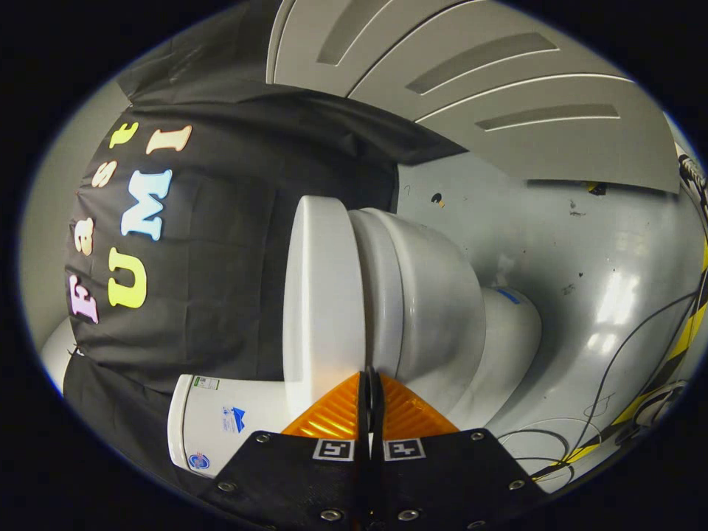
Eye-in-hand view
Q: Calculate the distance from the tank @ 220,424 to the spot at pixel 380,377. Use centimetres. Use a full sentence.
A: The tank @ 220,424 and the spot at pixel 380,377 are 38.1 centimetres apart.
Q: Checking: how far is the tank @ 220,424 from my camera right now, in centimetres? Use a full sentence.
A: From the viewpoint of this photo, the tank @ 220,424 is 27.7 centimetres away.
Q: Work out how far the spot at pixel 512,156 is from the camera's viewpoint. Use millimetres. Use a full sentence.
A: Along the camera's viewing axis, the spot at pixel 512,156 is 275 millimetres out.
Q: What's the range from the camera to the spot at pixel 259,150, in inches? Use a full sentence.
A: The camera sees the spot at pixel 259,150 at a depth of 35.1 inches.
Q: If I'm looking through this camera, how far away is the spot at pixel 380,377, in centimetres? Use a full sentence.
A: Looking through the camera, the spot at pixel 380,377 is about 11.7 centimetres away.
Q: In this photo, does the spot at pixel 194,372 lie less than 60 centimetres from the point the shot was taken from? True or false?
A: false
